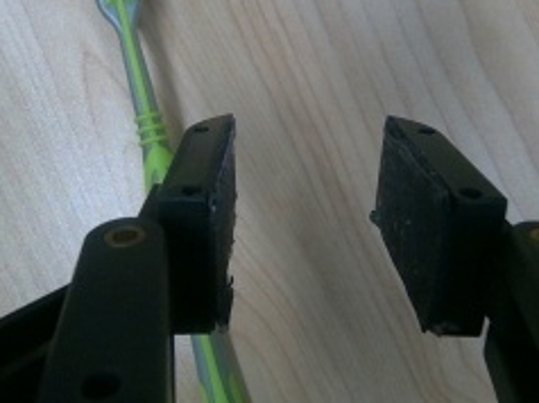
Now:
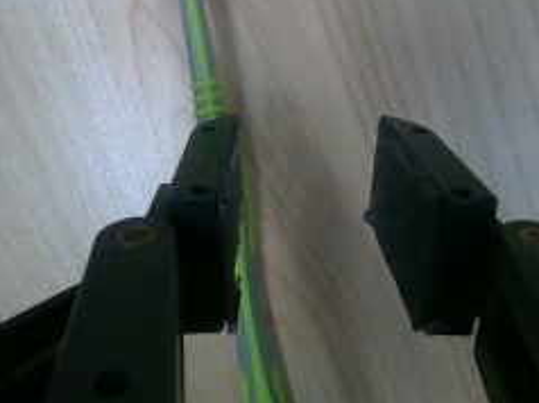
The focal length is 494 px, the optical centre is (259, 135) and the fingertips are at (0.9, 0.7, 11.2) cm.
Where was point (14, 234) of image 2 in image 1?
out of view
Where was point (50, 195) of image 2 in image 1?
[15, 232]
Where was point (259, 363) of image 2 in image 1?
[216, 376]
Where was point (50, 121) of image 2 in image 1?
[14, 163]
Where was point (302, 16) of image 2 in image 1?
[232, 55]
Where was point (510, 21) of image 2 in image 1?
[411, 46]
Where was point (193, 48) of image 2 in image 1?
[134, 86]
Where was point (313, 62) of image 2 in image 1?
[245, 93]
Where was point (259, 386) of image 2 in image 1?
[218, 397]
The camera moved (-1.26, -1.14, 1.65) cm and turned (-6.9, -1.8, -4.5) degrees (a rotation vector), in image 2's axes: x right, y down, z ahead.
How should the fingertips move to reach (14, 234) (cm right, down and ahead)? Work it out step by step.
Same point in image 1: out of view, so can't triangulate
Estimated depth ~ 14.1 cm
Right of the camera = (x - centre x) * depth / focal length = (14 - 259) * 14.1 / 494 = -7.0 cm
Down from the camera = (y - centre y) * depth / focal length = (234 - 135) * 14.1 / 494 = 2.8 cm
Offset = (right, down, depth) - fingertips = (-7.0, 2.8, 14.1) - (0.9, 0.7, 11.2) = (-7.9, 2.1, 2.9) cm
Between the fingers? no
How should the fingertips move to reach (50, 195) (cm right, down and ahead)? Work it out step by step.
Same point in image 1: (15, 232)
Lens distortion: small
Corrected for the turn = (15, 232) rotated by (6.9, 1.8, 4.5) degrees = (33, 152)
Shift in y = 152 - 195 = -43 px
Pixels from centre = 152 - 135 = 17 px
Depth = (focal length * move down - pixels from centre * move ahead) / shift = (494 * (-1.14) - 17 * 1.65) / (-43) = (-563.16 - 28.05) / (-43) = -591.21 / (-43) = 13.7 cm
Right of the camera = (x - centre x) * depth / focal length = (50 - 259) * 13.7 / 494 = -5.8 cm
Down from the camera = (y - centre y) * depth / focal length = (195 - 135) * 13.7 / 494 = 1.7 cm
Offset = (right, down, depth) - fingertips = (-5.8, 1.7, 13.7) - (0.9, 0.7, 11.2) = (-6.7, 1.0, 2.5) cm
Between the fingers? no
